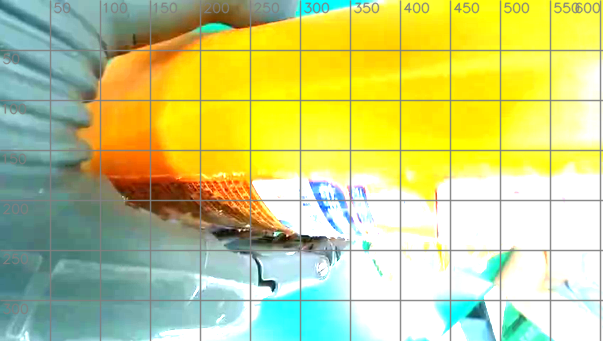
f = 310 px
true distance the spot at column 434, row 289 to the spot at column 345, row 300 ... 8.4 in
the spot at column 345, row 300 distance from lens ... 16.2 in
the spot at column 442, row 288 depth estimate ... 21.6 in
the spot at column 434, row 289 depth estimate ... 21.0 in
